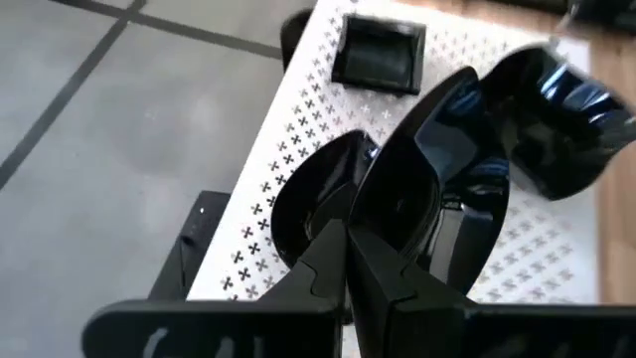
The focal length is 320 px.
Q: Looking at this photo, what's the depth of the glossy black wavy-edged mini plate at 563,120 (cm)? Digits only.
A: 21.3
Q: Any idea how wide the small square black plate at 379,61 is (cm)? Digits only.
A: 6.2
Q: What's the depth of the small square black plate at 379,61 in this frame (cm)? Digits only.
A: 23.6
